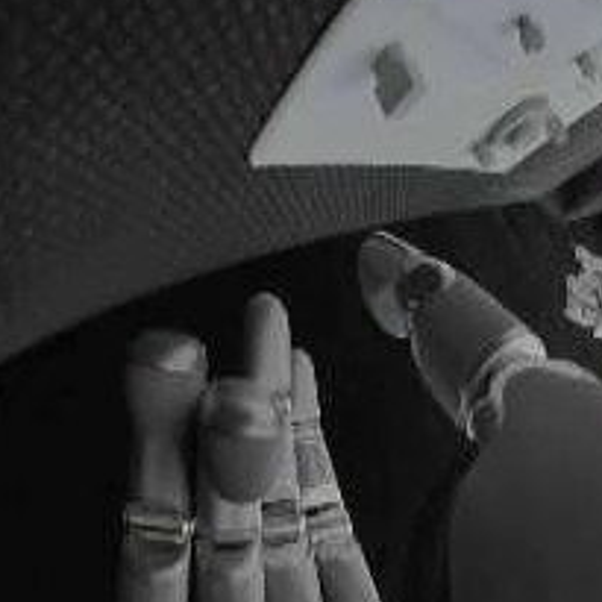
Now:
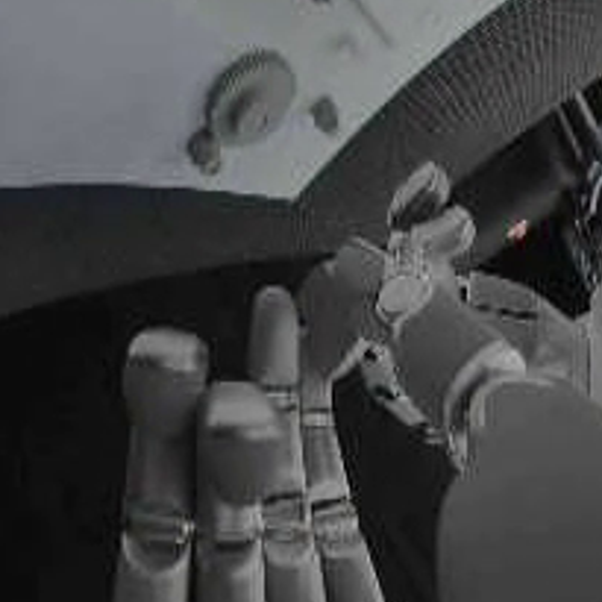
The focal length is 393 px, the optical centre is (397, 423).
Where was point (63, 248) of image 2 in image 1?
[372, 194]
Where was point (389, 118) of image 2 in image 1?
[585, 116]
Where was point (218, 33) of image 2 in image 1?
[524, 82]
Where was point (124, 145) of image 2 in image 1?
[445, 138]
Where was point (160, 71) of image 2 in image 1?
[487, 101]
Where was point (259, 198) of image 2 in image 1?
[487, 166]
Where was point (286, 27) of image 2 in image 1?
[557, 78]
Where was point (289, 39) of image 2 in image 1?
[555, 83]
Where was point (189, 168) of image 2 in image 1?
[466, 151]
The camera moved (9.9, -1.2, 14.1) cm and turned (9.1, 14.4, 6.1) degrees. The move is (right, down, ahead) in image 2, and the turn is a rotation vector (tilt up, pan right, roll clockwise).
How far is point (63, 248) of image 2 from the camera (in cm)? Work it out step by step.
Match in image 1: (372, 194)
Lens distortion: too large to triangulate
Estimated depth ≈ 19.3 cm
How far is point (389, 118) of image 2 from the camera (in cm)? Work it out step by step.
Match in image 1: (585, 116)
Lens distortion: too large to triangulate
Estimated depth ≈ 34.1 cm
